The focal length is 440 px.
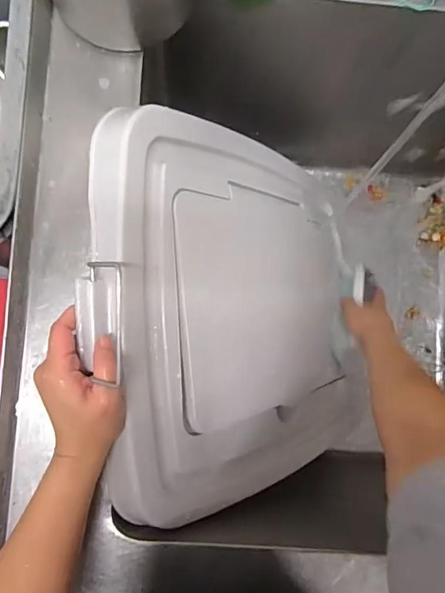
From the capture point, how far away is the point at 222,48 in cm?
55.9

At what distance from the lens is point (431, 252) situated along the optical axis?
81.2cm

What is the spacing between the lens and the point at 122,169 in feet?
1.167

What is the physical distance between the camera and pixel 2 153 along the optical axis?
1.273 ft

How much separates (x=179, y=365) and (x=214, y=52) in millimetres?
398

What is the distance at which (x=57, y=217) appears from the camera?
0.404 m

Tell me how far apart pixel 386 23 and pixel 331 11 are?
0.062m

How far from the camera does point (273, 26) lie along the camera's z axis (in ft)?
1.781

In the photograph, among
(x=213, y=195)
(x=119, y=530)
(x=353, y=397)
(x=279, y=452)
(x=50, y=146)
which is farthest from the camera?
(x=353, y=397)

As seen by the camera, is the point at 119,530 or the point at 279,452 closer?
the point at 119,530

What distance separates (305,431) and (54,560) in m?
0.338

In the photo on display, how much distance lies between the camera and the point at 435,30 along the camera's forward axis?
0.509 m

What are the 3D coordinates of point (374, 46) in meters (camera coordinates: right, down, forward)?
(0.175, -0.289, 0.540)

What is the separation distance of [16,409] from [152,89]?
0.388 m

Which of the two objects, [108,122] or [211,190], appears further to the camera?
[211,190]

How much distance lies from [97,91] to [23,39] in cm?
7.4

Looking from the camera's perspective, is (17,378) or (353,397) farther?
(353,397)

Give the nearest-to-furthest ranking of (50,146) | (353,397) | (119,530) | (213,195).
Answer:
1. (119,530)
2. (50,146)
3. (213,195)
4. (353,397)

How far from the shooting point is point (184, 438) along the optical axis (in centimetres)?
39.5

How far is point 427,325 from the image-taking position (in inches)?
30.84

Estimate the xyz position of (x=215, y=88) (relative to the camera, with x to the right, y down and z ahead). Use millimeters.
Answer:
(-11, -269, 591)

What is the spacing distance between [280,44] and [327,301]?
32.7cm

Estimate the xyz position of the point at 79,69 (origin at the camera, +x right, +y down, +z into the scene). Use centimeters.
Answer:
(-13.5, -21.1, 41.9)
